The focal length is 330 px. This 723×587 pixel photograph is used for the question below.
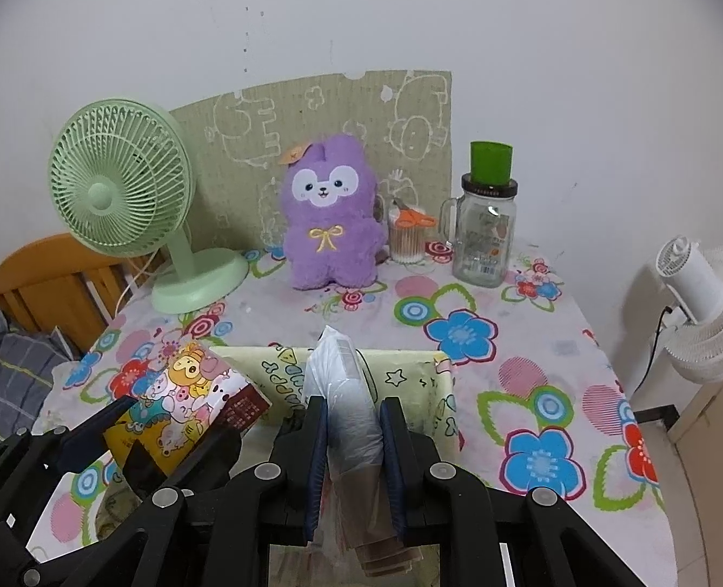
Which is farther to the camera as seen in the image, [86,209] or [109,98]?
[86,209]

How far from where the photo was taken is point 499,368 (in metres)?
0.310

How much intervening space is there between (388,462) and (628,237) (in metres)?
0.685

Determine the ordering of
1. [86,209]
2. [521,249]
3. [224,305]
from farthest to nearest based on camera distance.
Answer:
[521,249], [224,305], [86,209]

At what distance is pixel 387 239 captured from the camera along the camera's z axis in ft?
1.601

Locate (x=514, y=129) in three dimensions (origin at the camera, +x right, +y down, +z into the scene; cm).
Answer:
(23.6, -25.9, 43.4)

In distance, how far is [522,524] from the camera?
0.191ft

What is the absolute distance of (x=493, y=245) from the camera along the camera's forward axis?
38.9 centimetres

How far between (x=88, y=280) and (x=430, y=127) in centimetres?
83.3

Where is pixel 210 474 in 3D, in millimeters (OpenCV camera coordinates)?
(-54, 64, 97)

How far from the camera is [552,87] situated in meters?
0.382

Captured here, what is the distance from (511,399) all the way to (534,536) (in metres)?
0.253

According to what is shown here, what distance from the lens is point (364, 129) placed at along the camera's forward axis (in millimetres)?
460

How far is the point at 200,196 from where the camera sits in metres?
0.528

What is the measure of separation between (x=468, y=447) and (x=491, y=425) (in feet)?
0.106

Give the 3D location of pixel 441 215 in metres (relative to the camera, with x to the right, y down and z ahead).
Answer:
(0.126, -0.124, 0.509)

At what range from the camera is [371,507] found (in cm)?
9.0

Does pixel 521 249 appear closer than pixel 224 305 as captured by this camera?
No

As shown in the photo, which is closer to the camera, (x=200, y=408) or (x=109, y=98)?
(x=200, y=408)

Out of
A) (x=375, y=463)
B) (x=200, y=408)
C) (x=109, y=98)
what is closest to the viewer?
(x=375, y=463)

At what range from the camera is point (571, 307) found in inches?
14.96

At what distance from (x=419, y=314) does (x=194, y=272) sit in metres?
0.346

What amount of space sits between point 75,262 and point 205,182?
420 mm
